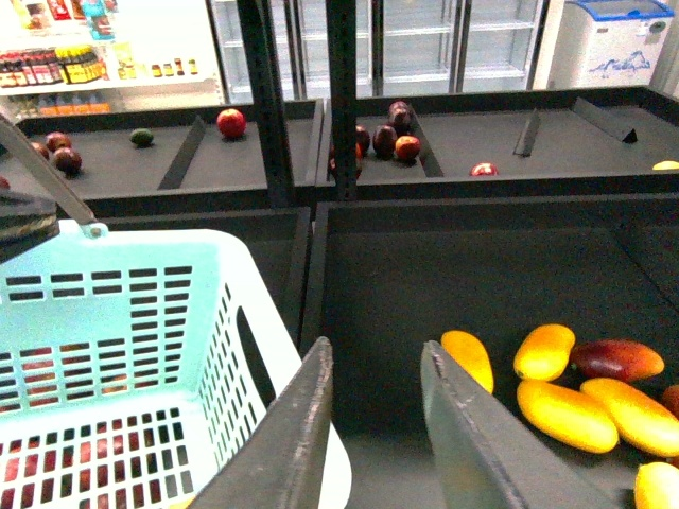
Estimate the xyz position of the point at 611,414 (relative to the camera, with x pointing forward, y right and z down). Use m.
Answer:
(0.537, 0.349, 0.199)

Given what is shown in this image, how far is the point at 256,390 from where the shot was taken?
331mm

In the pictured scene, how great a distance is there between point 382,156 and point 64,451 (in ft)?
3.582

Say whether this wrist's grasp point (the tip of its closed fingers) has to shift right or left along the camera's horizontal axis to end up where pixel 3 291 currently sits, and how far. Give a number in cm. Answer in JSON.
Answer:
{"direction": "left", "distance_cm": 27.9}

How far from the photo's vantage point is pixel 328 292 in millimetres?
791

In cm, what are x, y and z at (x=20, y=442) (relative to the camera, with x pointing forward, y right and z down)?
(40.2, -30.7, 17.6)

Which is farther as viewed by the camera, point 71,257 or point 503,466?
point 71,257

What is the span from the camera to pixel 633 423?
1.706 ft

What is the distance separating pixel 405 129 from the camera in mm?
1439

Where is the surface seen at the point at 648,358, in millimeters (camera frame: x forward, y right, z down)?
(588, 434, 140)

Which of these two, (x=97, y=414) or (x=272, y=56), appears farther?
(x=272, y=56)

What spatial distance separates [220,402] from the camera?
16.16 inches

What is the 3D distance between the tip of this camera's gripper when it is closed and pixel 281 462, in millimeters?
42

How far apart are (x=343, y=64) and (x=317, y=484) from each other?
2.683 ft

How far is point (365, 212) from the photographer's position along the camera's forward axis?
89.9cm

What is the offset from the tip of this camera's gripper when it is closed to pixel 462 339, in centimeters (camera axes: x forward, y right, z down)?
(54.3, 17.8, 10.0)

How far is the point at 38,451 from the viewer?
0.404 m

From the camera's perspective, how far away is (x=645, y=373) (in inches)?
23.02

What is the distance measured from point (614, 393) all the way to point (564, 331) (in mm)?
112

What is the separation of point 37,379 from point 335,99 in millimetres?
673

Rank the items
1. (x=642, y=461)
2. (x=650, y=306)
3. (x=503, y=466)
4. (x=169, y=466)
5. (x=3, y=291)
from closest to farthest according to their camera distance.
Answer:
1. (x=503, y=466)
2. (x=3, y=291)
3. (x=169, y=466)
4. (x=642, y=461)
5. (x=650, y=306)

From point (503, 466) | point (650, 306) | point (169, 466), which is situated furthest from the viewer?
point (650, 306)

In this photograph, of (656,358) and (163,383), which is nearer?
(163,383)

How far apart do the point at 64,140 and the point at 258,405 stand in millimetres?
1353

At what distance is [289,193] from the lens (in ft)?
3.010

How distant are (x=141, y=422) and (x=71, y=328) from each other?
0.130 meters

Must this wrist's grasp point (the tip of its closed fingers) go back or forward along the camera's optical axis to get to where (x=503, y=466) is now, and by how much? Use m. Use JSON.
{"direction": "back", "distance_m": 0.038}
